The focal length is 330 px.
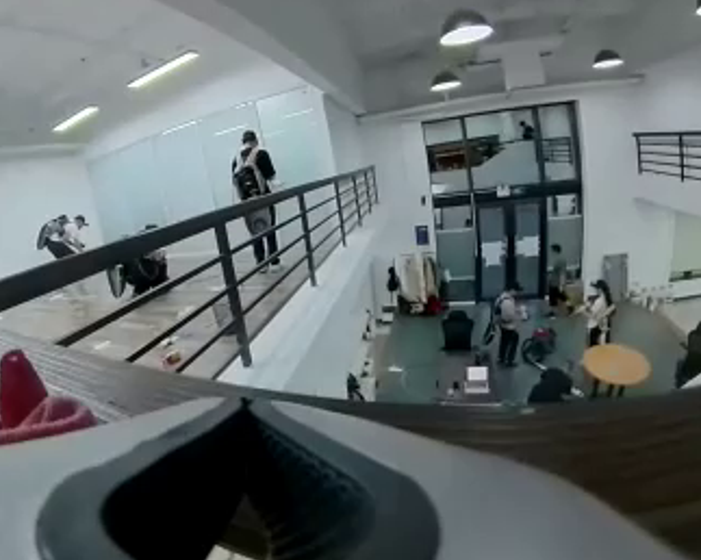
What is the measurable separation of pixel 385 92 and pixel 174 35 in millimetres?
4419

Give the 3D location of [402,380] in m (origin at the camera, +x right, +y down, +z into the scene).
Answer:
(0.937, 1.746, 5.846)

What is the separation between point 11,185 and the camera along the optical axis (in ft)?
11.987

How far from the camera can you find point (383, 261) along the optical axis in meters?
7.883

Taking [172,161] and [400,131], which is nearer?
[172,161]

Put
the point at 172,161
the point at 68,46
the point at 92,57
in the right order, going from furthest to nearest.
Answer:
the point at 172,161 > the point at 92,57 > the point at 68,46

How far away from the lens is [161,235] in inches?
43.25

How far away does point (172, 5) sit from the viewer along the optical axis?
1.161 meters

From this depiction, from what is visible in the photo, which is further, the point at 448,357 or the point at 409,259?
the point at 409,259

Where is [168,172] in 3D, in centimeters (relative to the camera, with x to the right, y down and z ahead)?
(-309.2, -186.3, 483.7)

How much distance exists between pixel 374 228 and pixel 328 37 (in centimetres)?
272.5

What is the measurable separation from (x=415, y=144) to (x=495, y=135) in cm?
182.9

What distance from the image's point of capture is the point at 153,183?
16.198 ft

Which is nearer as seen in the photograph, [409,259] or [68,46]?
[68,46]

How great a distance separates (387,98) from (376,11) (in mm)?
2416

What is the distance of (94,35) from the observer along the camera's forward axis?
2697mm

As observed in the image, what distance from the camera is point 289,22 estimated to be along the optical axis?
2.290m

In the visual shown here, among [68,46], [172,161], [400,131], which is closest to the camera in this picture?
[68,46]

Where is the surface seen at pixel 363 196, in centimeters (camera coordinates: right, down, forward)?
(26.9, -149.5, 590.4)

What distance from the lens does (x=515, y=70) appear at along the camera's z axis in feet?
15.415

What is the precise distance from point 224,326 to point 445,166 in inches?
273.46

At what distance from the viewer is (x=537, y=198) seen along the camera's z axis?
7.235 metres

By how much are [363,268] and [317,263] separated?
0.650 meters
